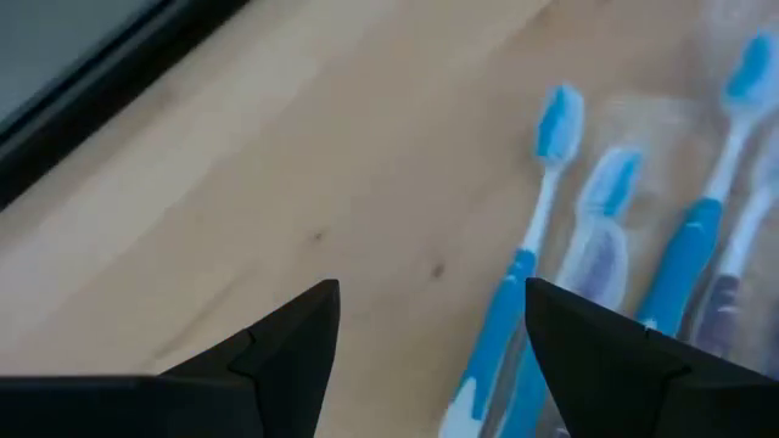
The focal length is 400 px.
- Is the blue-and-white toothbrush located at <593, 269> within 2 centimeters of where the gripper's forward line would pass?
a) No
b) Yes
- a)
- Which horizontal direction in the frame leads the blue-and-white toothbrush located at <593, 269> to the white toothbrush located at <712, 333>?
a) left
b) right
- b)
- Does a 6 centimeters forward stroke of the gripper carry the fingertips past the blue-and-white toothbrush located at <593, 269>?
a) No
b) Yes
- b)
- To avoid the white toothbrush located at <712, 333>, does the gripper need to move down or up in the image?
a) down
b) up
- b)
